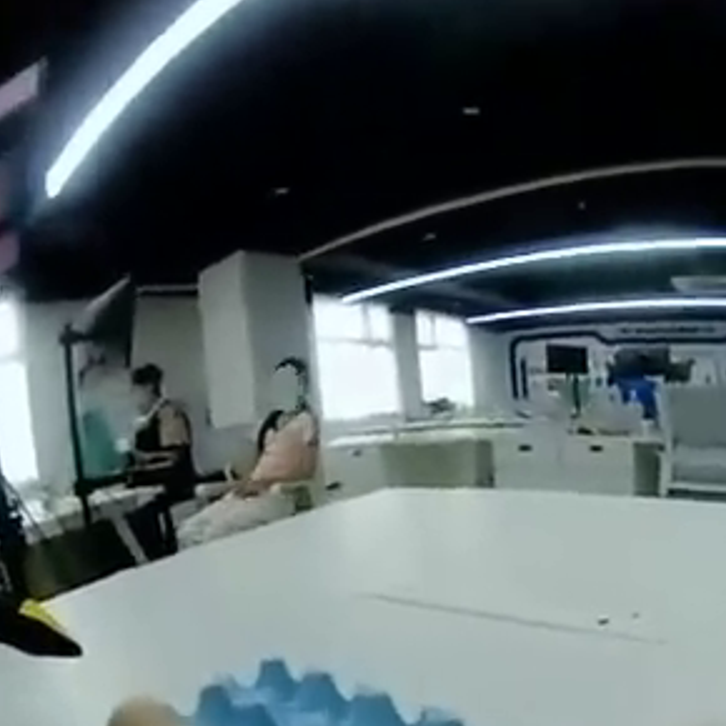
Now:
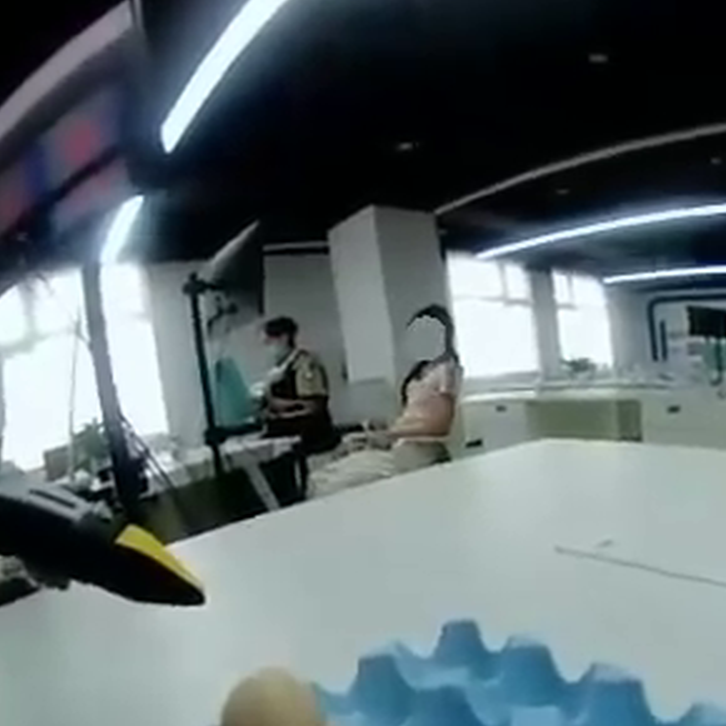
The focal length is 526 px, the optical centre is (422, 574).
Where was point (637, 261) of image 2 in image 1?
[499, 302]
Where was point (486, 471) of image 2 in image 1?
[327, 524]
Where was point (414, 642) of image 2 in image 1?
[240, 675]
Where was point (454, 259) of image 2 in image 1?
[319, 302]
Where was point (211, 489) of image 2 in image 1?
[81, 539]
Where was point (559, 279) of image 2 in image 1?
[422, 320]
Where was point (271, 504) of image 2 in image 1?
[138, 555]
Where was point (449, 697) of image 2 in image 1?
[260, 711]
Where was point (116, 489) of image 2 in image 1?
[0, 547]
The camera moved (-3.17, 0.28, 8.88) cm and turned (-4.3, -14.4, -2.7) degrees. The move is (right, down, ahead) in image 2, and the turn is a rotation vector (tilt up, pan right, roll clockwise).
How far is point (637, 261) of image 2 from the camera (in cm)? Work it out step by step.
Match in image 1: (499, 302)
Lens distortion: too large to triangulate
Depth by eye ≈ 493.6 cm
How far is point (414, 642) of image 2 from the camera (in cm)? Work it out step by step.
Match in image 1: (240, 675)
Lens distortion: too large to triangulate
Depth by eye ≈ 30.6 cm
